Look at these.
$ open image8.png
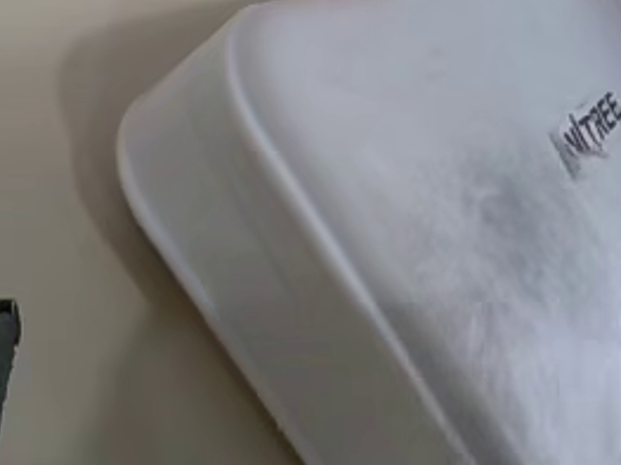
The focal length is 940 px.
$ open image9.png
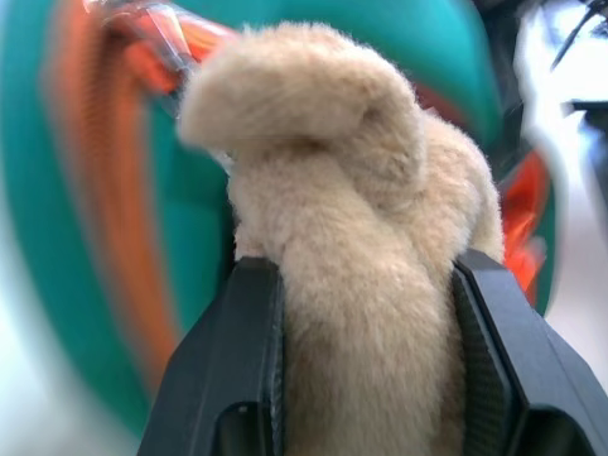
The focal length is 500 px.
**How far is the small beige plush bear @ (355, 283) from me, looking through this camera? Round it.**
7 cm

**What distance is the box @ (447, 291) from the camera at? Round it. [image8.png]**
11 cm

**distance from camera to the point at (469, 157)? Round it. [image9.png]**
9 cm

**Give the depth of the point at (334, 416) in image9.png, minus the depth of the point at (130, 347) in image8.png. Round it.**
-4 cm

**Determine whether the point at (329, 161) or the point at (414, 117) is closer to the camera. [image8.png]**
the point at (329, 161)

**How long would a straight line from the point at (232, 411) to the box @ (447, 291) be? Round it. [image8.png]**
3 cm

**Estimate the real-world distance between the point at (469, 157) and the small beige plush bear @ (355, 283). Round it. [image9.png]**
4 cm

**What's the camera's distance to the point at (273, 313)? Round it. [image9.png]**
7 cm

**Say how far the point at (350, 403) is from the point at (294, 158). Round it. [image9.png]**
4 cm

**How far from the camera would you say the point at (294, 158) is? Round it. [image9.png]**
8 cm

